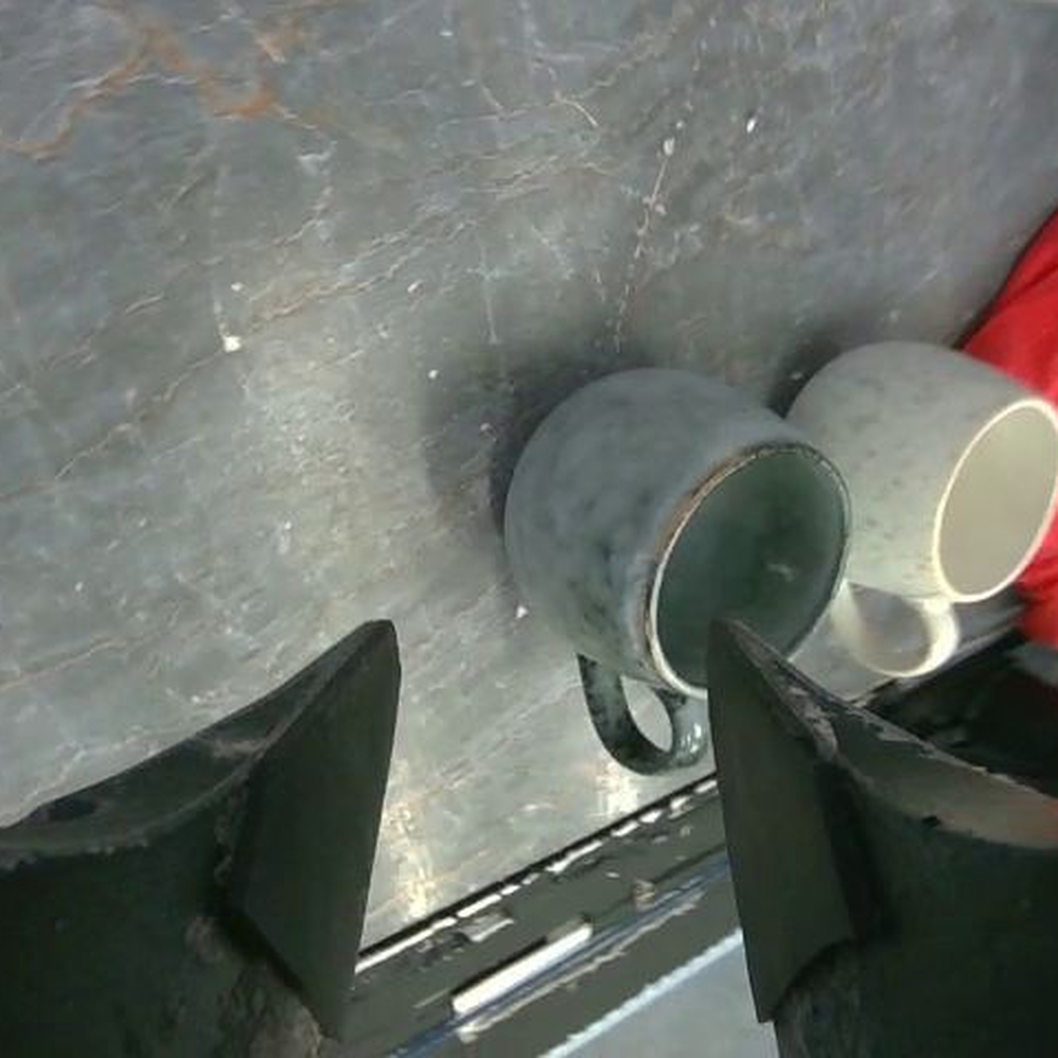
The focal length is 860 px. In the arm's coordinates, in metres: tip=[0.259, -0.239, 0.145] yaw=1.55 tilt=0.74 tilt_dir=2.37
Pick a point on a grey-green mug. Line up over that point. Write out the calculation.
Grey-green mug: pixel (668, 508)
Where the gripper would land: (314, 456)
Offset right in the picture ≈ 0.067 m
Offset up in the picture ≈ -0.005 m
Picture right, in the arm's axes = (cos(yaw), sin(yaw)) = (cos(1.55), sin(1.55)) = (0.021, 1.000)
Picture up, in the arm's axes = (-sin(yaw), cos(yaw)) = (-1.000, 0.021)
Move = offset right × picture right + offset up × picture up = 0.067 × (0.021, 1.000) + (-0.005) × (-1.000, 0.021) = (0.006, 0.067) m
Goal = tip + move = (0.259, -0.239) + (0.006, 0.067) = (0.265, -0.172) m
Length of the move = √(0.006² + 0.067²) = 0.067 m
Lined up to begin with (within 0.02 m)? 0.067 ≥ 0.02, so no
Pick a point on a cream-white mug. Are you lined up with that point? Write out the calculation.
Cream-white mug: pixel (948, 452)
Where the gripper would land: (314, 456)
Offset right in the picture ≈ 0.186 m
Offset up in the picture ≈ -0.008 m
Picture right, in the arm's axes = (cos(yaw), sin(yaw)) = (cos(1.55), sin(1.55)) = (0.021, 1.000)
Picture up, in the arm's axes = (-sin(yaw), cos(yaw)) = (-1.000, 0.021)
Move = offset right × picture right + offset up × picture up = 0.186 × (0.021, 1.000) + (-0.008) × (-1.000, 0.021) = (0.012, 0.186) m
Goal = tip + move = (0.259, -0.239) + (0.012, 0.186) = (0.271, -0.053) m
Length of the move = √(0.012² + 0.186²) = 0.186 m
Lined up (within 0.02 m)? 0.186 ≥ 0.02, so no
